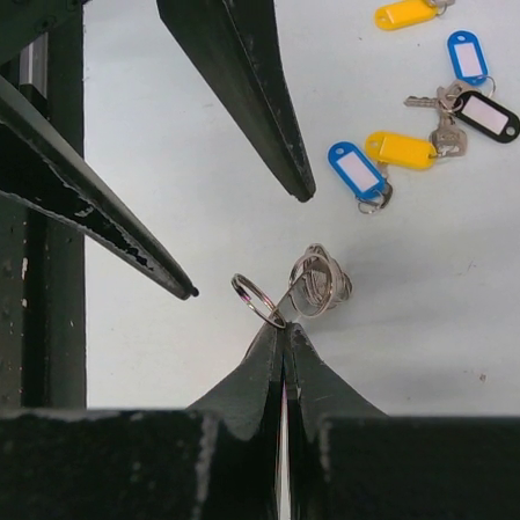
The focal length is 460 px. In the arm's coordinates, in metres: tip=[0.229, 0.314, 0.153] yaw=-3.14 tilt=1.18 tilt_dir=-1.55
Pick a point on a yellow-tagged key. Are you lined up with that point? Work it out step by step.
Yellow-tagged key: pixel (389, 147)
Going straight down, the gripper lands at: (299, 371)
Gap right in the picture ≈ 0.063 m
Gap up in the picture ≈ 0.148 m
Picture right, in the arm's axes = (cos(yaw), sin(yaw)) = (cos(-3.14), sin(-3.14)) = (-1.000, -0.002)
Picture up, in the arm's axes = (-sin(yaw), cos(yaw)) = (0.002, -1.000)
Move = gap right × picture right + gap up × picture up = 0.063 × (-1.000, -0.002) + 0.148 × (0.002, -1.000) = (-0.063, -0.148) m
Target = tip + move = (0.229, 0.314) + (-0.063, -0.148) = (0.166, 0.166) m
Length of the move = √((-0.063)² + (-0.148)²) = 0.161 m
Lined up (within 0.02 m)? 0.161 ≥ 0.02, so no
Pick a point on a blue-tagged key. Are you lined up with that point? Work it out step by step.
Blue-tagged key: pixel (466, 55)
Going straight down, the gripper lands at: (299, 371)
Gap right in the picture ≈ 0.123 m
Gap up in the picture ≈ 0.221 m
Picture right, in the arm's axes = (cos(yaw), sin(yaw)) = (cos(-3.14), sin(-3.14)) = (-1.000, -0.002)
Picture up, in the arm's axes = (-sin(yaw), cos(yaw)) = (0.002, -1.000)
Move = gap right × picture right + gap up × picture up = 0.123 × (-1.000, -0.002) + 0.221 × (0.002, -1.000) = (-0.123, -0.221) m
Target = tip + move = (0.229, 0.314) + (-0.123, -0.221) = (0.106, 0.093) m
Length of the move = √((-0.123)² + (-0.221)²) = 0.253 m
Lined up (within 0.02 m)? 0.253 ≥ 0.02, so no
